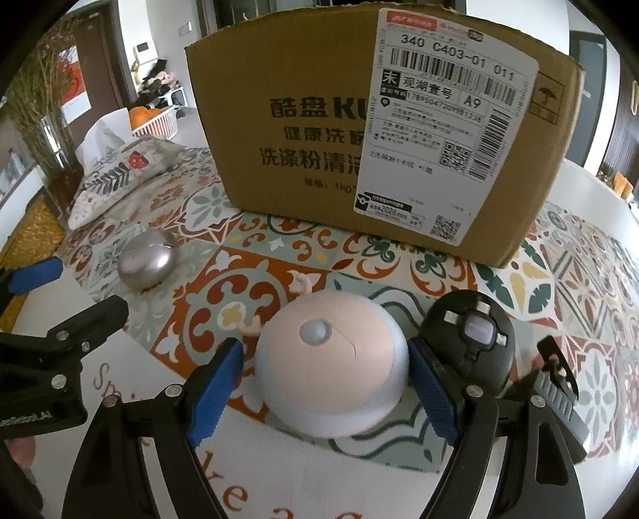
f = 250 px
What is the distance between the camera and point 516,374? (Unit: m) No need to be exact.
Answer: The camera is 0.10 m from point 516,374.
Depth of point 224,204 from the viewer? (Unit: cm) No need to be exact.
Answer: It's about 22 cm away.
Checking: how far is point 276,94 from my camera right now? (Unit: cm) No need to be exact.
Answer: That's 10 cm.
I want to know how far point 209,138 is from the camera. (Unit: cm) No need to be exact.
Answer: 14 cm or so.
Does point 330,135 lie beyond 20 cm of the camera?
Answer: No
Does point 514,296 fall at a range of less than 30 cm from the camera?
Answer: Yes
